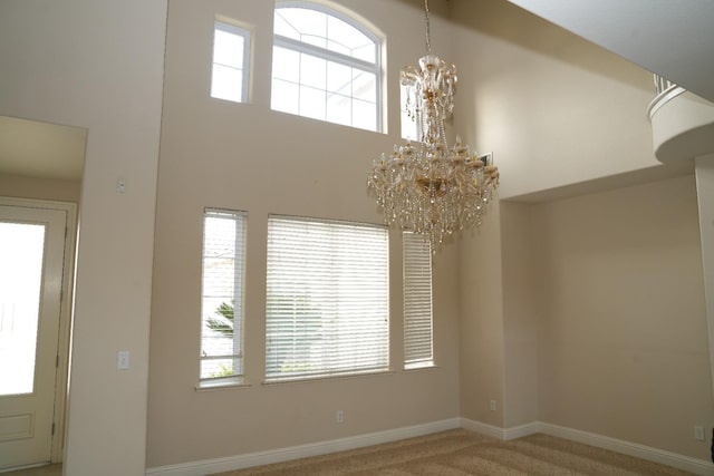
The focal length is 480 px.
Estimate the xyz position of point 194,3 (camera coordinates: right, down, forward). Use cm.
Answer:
(-153, -221, 456)

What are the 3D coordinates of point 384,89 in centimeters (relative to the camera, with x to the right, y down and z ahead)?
(32, -176, 576)

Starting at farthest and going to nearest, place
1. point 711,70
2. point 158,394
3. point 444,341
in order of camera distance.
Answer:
point 444,341 → point 158,394 → point 711,70

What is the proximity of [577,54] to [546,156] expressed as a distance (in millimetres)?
1037

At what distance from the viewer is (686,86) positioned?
245 cm

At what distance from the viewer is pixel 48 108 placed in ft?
11.1

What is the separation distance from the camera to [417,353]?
5.61m

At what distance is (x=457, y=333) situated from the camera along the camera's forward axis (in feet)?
19.5

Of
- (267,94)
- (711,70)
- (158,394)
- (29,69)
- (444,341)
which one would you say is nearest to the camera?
(711,70)

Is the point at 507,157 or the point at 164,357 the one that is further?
the point at 507,157

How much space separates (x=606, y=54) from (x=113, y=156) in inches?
173

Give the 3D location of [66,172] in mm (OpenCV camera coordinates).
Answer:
(-2694, -610, 4492)

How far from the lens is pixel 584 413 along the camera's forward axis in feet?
17.0

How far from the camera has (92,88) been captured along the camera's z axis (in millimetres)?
3520

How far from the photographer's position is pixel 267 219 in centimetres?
471

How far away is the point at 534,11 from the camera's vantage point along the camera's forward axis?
5.68 ft

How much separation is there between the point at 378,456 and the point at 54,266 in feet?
11.9

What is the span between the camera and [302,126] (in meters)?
5.05

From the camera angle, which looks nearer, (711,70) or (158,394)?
(711,70)

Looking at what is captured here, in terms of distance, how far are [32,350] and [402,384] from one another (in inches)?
145

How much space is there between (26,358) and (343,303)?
3004mm

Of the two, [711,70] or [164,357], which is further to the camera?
[164,357]

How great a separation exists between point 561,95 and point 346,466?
423 centimetres
